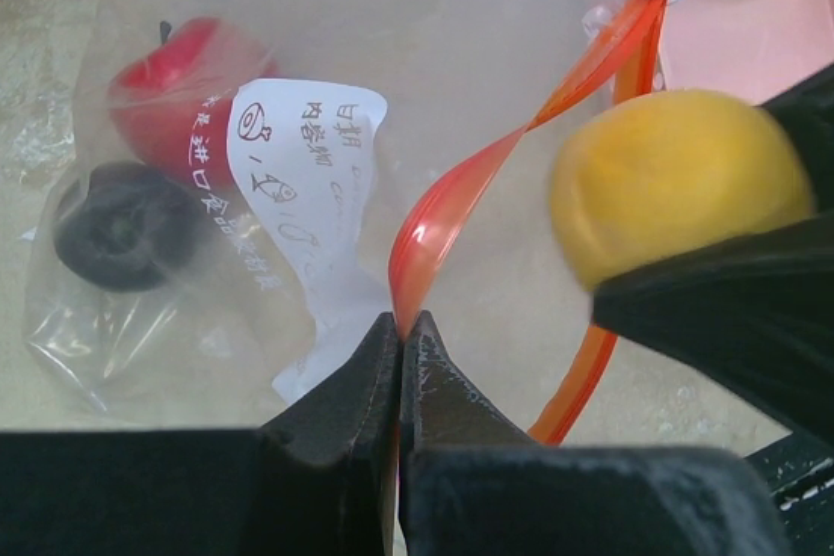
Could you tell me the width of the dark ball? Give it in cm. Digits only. 5.3
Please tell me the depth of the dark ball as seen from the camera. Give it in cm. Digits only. 25.8
